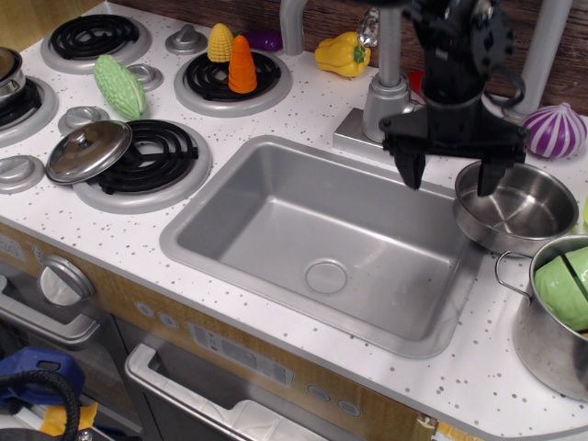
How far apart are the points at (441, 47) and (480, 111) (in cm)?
8.5
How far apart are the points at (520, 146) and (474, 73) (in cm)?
7.8
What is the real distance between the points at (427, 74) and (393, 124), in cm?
6.3
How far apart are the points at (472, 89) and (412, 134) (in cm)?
6.1
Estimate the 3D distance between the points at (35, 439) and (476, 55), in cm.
29.6
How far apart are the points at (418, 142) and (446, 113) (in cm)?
5.2
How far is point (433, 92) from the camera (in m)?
0.356
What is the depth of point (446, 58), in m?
0.325
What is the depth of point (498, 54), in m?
0.330
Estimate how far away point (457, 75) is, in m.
0.330
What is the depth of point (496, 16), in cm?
30.3
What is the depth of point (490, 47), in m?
0.320
